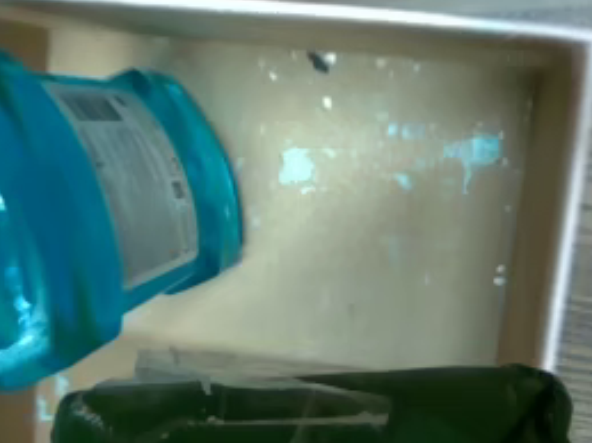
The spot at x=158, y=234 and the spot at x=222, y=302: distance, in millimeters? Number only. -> 81
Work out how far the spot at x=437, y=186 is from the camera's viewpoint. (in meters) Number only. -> 0.262
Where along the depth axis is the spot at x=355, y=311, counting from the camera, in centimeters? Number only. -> 27.5
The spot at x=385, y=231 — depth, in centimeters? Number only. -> 26.9
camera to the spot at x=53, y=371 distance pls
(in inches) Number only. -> 6.4
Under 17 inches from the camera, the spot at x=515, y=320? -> yes
